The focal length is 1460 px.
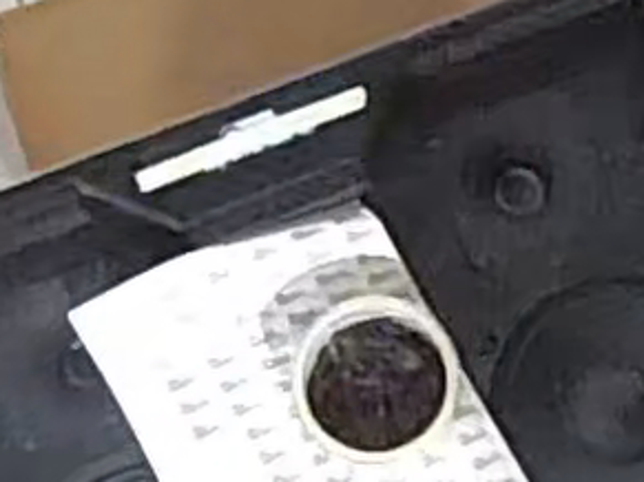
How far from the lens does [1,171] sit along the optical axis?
55.67 inches

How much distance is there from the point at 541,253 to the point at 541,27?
12.9 cm

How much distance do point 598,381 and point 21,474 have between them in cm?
32.4

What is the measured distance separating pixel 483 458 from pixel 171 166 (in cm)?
23.4

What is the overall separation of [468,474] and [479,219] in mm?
144

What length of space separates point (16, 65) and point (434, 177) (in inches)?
23.68

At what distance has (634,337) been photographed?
0.818m

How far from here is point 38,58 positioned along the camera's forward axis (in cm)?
132.3

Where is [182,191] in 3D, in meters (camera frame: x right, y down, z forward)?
(-0.076, -0.028, 0.819)

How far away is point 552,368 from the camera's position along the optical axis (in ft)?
2.670

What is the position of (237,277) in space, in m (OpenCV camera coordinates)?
(-0.046, 0.020, 0.811)

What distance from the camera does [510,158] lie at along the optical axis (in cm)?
83.9

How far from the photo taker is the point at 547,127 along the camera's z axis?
83.8cm

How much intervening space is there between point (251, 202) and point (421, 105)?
0.363 feet

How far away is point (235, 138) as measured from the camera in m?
0.819

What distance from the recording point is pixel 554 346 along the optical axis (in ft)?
2.681

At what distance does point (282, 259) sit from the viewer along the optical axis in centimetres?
80.8

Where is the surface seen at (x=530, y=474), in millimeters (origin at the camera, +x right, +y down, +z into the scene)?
(113, 128, 793)
